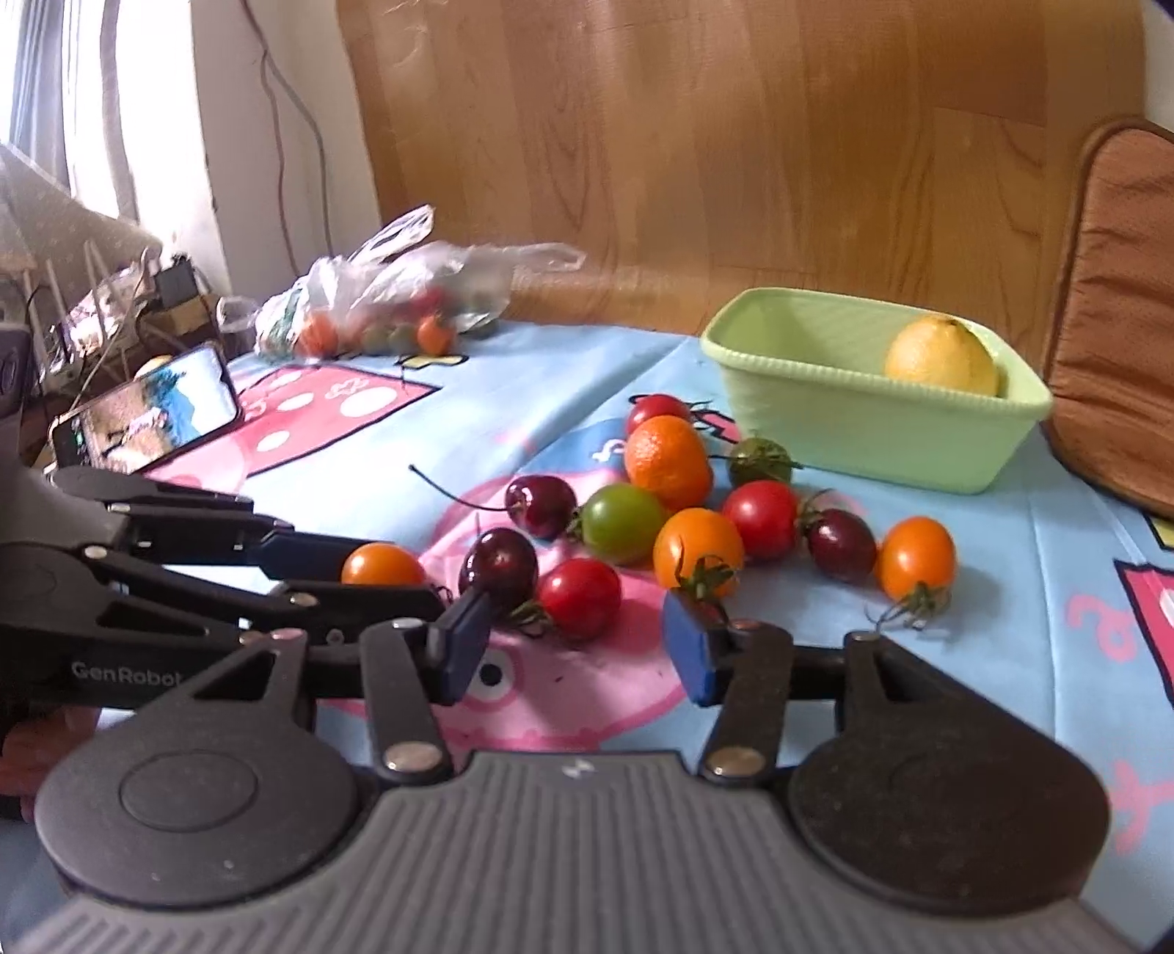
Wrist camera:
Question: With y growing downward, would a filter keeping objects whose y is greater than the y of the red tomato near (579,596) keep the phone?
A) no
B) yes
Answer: A) no

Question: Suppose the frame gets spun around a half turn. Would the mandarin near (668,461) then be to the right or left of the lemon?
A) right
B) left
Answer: A) right

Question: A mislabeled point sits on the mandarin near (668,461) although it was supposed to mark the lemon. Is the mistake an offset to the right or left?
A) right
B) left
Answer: B) left

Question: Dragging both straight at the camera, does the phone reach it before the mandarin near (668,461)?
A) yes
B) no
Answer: B) no

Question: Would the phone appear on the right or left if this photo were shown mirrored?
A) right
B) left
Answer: A) right

